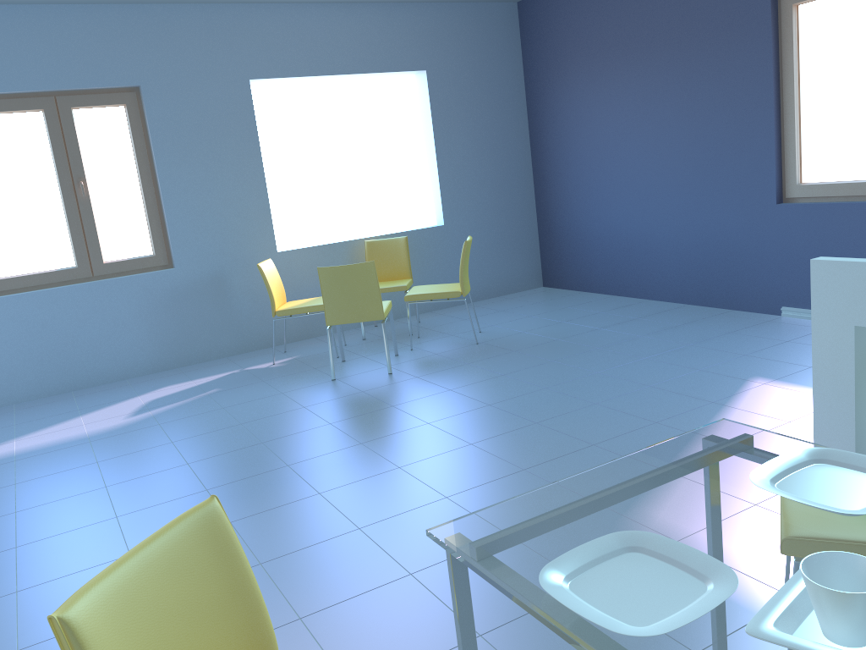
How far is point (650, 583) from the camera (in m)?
1.003
